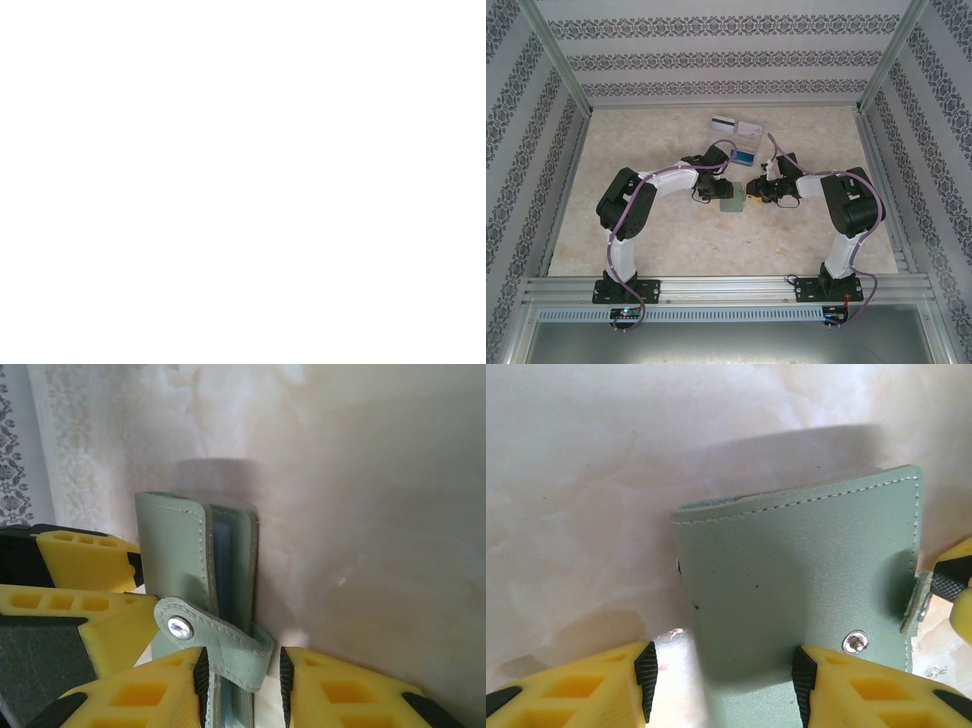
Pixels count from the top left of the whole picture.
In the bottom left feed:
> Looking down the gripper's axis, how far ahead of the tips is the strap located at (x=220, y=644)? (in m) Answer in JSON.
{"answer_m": 0.009}
